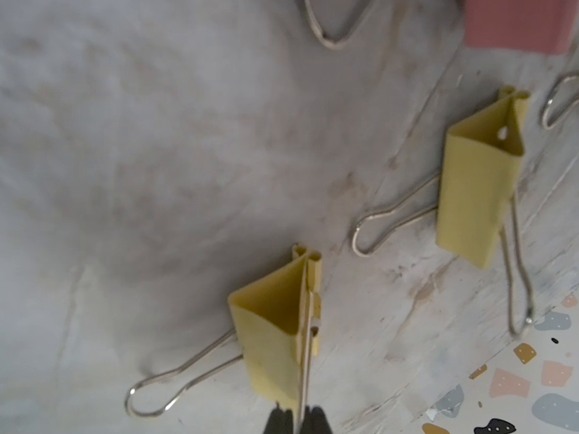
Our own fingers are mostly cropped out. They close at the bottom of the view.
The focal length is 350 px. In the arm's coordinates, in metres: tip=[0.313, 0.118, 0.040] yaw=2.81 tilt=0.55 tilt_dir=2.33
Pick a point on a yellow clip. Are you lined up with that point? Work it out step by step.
Yellow clip: pixel (269, 337)
Where the gripper would land: (285, 393)
Gap right in the picture: about 0.000 m
Gap up in the picture: about 0.017 m
Picture right, in the arm's axes = (cos(yaw), sin(yaw)) = (cos(2.81), sin(2.81)) = (-0.946, 0.326)
Picture up, in the arm's axes = (-sin(yaw), cos(yaw)) = (-0.326, -0.946)
Move = gap right * picture right + gap up * picture up = 0.000 * (-0.946, 0.326) + 0.017 * (-0.326, -0.946) = (-0.006, -0.016) m
New position = tip + move = (0.313, 0.118) + (-0.006, -0.016) = (0.307, 0.102) m
Distance to move = sqrt((-0.006)^2 + (-0.016)^2) = 0.017 m
Lined up (within 0.02 m)? 0.017 < 0.02, so yes
